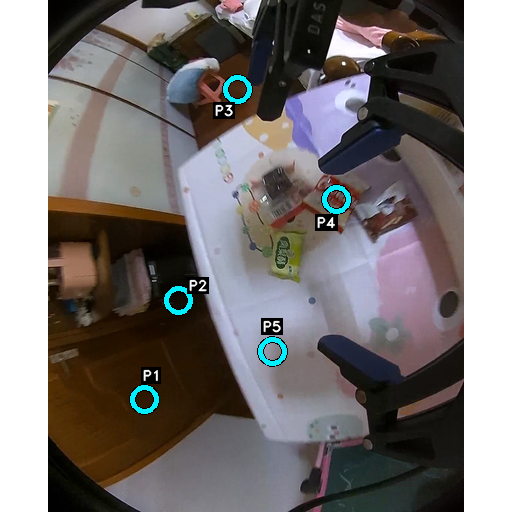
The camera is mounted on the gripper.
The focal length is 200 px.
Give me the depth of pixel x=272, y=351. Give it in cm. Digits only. 30.4
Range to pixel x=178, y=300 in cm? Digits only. 107.9
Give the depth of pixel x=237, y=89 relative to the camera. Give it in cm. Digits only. 111.3
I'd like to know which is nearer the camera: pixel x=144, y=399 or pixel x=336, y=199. pixel x=336, y=199
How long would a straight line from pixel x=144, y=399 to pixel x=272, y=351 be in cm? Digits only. 115.2
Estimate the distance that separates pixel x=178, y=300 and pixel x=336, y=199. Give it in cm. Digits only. 108.8
